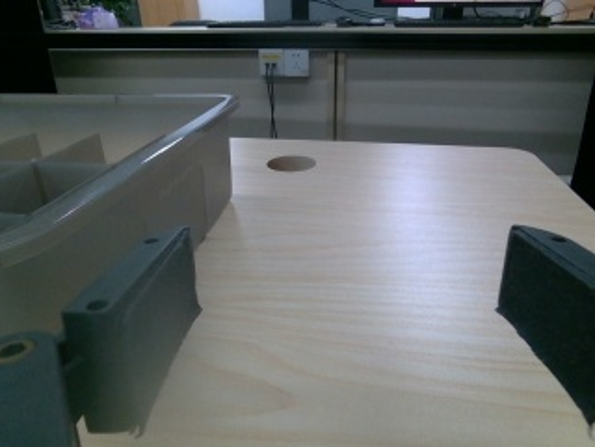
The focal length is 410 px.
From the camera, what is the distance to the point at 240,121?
1.429 meters

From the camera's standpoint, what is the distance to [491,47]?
1.022 metres

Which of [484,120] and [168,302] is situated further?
[484,120]

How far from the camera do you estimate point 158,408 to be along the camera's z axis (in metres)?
0.155

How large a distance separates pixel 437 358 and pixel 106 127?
0.302 m

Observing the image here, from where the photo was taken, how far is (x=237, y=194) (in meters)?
0.339

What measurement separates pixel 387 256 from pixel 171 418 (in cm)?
15.1

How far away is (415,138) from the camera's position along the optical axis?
133.4 centimetres

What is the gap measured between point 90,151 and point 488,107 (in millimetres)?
1196

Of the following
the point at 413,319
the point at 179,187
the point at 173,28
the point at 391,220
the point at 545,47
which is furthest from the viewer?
the point at 173,28

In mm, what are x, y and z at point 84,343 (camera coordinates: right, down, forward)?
(-33, 19, 64)

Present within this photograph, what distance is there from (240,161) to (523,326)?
1.171 ft

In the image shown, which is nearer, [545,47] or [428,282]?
[428,282]

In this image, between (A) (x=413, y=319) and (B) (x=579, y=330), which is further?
(A) (x=413, y=319)

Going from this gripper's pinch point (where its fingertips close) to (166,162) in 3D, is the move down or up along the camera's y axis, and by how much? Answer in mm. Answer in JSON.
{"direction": "up", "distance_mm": 35}

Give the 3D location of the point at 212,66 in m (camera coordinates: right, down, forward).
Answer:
(-0.279, -0.522, 1.349)

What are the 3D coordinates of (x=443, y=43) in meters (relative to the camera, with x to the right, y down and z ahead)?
(0.390, -0.478, 1.057)

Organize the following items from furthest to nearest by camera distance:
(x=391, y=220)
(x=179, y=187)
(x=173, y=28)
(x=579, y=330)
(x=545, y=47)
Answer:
(x=173, y=28) → (x=545, y=47) → (x=391, y=220) → (x=179, y=187) → (x=579, y=330)

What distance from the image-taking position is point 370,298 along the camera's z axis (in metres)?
0.213

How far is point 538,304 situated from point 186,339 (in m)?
0.153

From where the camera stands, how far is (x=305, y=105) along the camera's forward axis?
54.54 inches

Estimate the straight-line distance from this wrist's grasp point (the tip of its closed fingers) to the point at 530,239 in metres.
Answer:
0.046

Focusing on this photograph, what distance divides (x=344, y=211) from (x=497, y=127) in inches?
44.58

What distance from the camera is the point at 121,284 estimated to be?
2.82 inches

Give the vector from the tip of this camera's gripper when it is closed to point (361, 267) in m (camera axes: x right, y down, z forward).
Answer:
(0.025, 0.020, 0.128)

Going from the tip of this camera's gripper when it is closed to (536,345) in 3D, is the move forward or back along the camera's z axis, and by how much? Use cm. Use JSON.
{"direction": "back", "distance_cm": 3.0}

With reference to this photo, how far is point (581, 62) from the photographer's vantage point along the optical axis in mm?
1074
